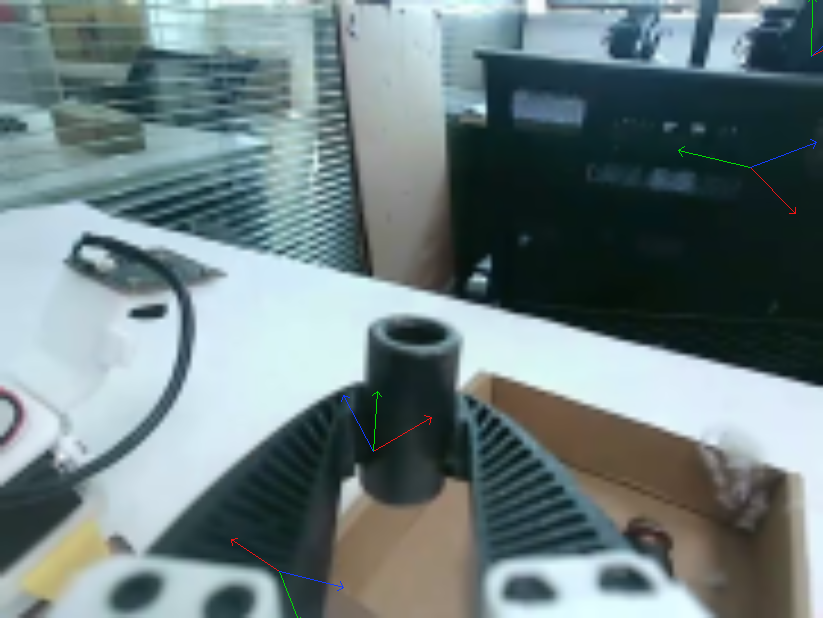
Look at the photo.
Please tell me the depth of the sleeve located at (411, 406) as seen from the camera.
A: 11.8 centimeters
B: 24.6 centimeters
A
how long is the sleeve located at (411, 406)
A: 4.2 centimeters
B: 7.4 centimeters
A
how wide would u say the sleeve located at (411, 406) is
2.0 centimeters
